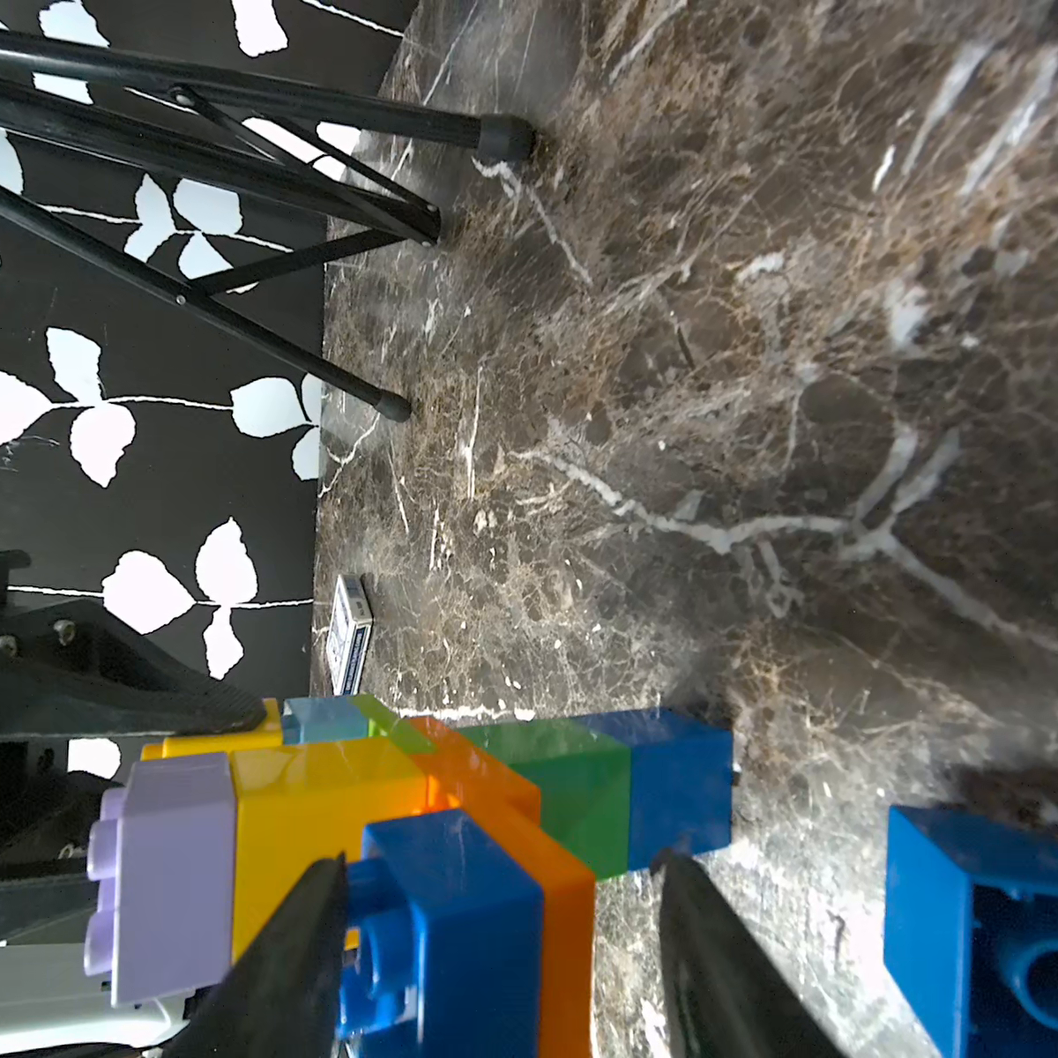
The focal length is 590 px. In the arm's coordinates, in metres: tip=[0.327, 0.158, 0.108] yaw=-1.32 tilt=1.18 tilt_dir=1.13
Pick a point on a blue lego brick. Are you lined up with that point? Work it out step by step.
Blue lego brick: pixel (1039, 949)
Where the gripper would land if lowered straight down: (497, 882)
Gap right in the image: about 0.038 m
Gap up in the image: about -0.010 m
Image right, in the arm's axes = (cos(yaw), sin(yaw)) = (cos(-1.32), sin(-1.32)) = (0.248, -0.969)
Image up, in the arm's axes = (-sin(yaw), cos(yaw)) = (0.969, 0.248)
Move = gap right * image right + gap up * image up = 0.038 * (0.248, -0.969) + (-0.010) * (0.969, 0.248) = (0.000, -0.039) m
Target = tip + move = (0.327, 0.158) + (0.000, -0.039) = (0.327, 0.119) m
Length of the move = sqrt(0.000^2 + (-0.039)^2) = 0.039 m
Lined up (within 0.02 m)? 0.039 >= 0.02, so no
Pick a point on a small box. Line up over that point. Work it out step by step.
Small box: pixel (352, 614)
Where the gripper would land if lowered straight down: (497, 882)
Gap right in the image: about -0.428 m
Gap up in the image: about 0.062 m
Image right, in the arm's axes = (cos(yaw), sin(yaw)) = (cos(-1.32), sin(-1.32)) = (0.248, -0.969)
Image up, in the arm's axes = (-sin(yaw), cos(yaw)) = (0.969, 0.248)
Move = gap right * image right + gap up * image up = -0.428 * (0.248, -0.969) + 0.062 * (0.969, 0.248) = (-0.046, 0.430) m
Target = tip + move = (0.327, 0.158) + (-0.046, 0.430) = (0.281, 0.588) m
Length of the move = sqrt((-0.046)^2 + 0.430^2) = 0.432 m
Lined up before moving (within 0.02 m)? 0.432 >= 0.02, so no
